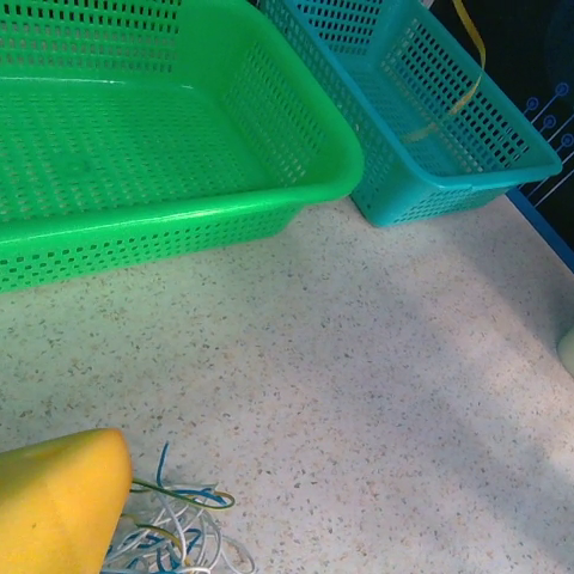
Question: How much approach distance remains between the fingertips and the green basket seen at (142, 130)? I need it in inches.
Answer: Something like 13.9 inches.

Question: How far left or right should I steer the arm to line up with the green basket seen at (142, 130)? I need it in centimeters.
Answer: About 19.1 centimeters left.

